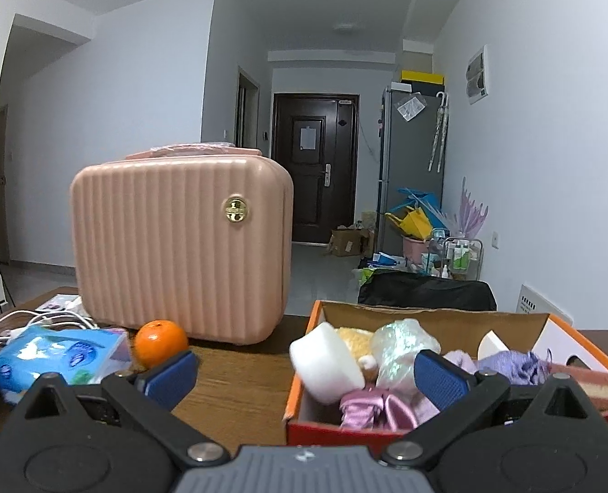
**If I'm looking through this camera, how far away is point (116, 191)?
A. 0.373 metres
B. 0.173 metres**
A.

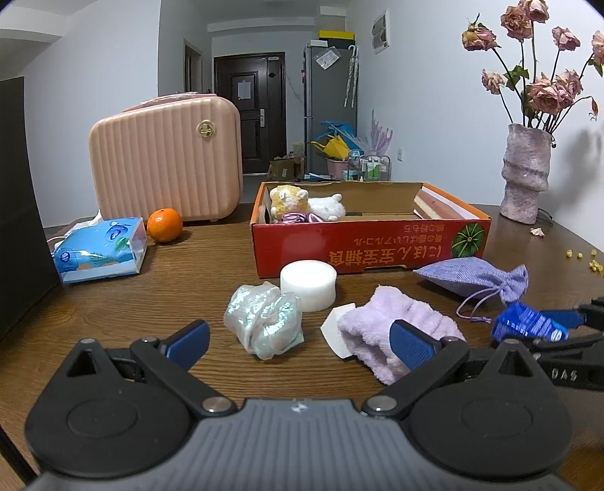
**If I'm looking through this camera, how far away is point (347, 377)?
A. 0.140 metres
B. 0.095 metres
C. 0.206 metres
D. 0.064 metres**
C.

